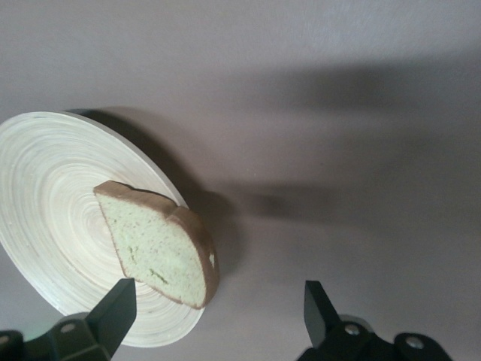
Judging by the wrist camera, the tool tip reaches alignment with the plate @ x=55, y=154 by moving up.
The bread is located 113 millimeters from the end effector's fingertips.
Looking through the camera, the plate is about 311 millimeters away.
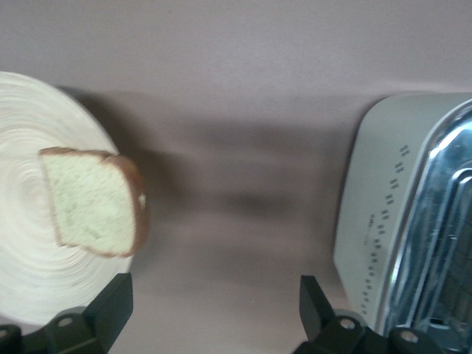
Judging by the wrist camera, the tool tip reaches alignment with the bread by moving up.
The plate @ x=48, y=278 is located 412 millimeters from the end effector's fingertips.
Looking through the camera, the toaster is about 200 millimeters away.
